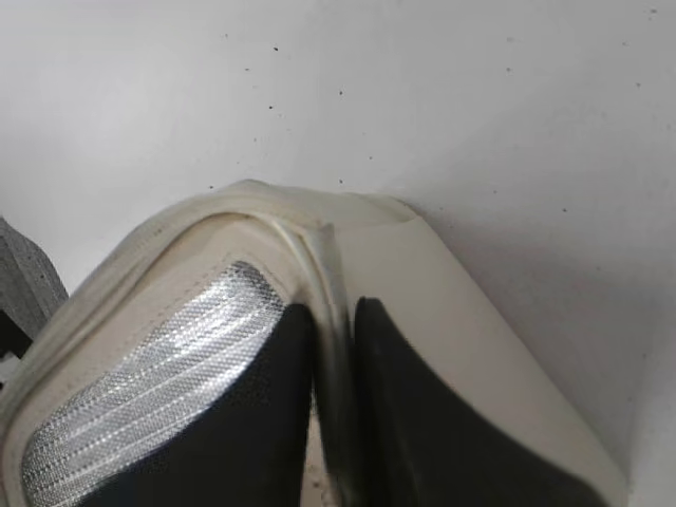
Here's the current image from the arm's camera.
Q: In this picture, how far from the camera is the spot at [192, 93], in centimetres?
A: About 28.0cm from the camera.
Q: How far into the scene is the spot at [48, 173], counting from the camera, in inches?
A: It's 13.1in away.
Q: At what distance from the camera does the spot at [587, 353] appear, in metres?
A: Its depth is about 0.213m.
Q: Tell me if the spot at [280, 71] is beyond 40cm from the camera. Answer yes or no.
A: no
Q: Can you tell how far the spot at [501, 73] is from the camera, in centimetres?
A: Looks like 21.5cm.
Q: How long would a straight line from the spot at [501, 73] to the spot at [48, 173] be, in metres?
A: About 0.280m apart.
